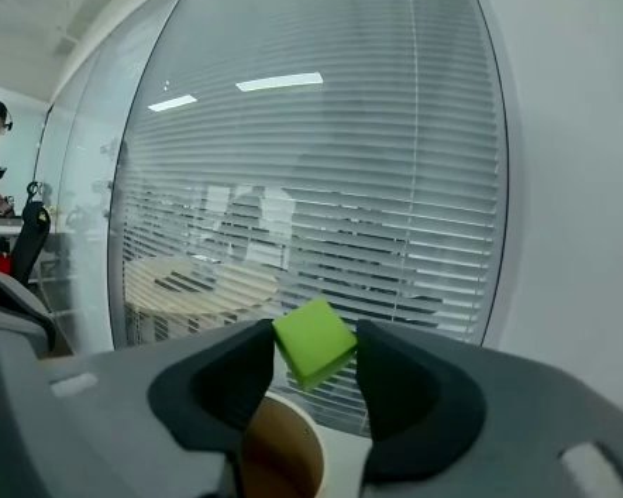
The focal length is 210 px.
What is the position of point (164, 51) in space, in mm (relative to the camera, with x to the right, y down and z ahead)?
(-594, -742, 515)

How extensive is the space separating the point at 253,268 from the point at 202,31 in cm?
81.2

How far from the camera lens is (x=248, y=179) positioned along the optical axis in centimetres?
44.3

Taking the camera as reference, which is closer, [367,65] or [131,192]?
[367,65]

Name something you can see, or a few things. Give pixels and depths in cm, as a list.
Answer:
- small lime-green toy cube (316,340): 10.7 cm

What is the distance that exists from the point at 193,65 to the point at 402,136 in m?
0.668

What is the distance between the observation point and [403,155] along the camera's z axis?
35.5cm

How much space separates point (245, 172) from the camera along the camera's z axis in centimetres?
44.3

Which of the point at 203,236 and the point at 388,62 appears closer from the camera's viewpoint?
the point at 388,62

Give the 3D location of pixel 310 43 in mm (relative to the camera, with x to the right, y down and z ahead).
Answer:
(-4, -484, 364)

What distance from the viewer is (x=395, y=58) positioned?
32.9cm

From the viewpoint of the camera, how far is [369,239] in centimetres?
38.1

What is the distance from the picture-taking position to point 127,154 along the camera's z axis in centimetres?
58.3

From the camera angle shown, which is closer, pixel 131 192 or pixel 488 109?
pixel 488 109

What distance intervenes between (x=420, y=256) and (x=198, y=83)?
731 millimetres

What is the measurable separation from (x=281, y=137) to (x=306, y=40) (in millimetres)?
270

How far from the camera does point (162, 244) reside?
0.545m

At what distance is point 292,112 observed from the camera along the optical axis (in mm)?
399
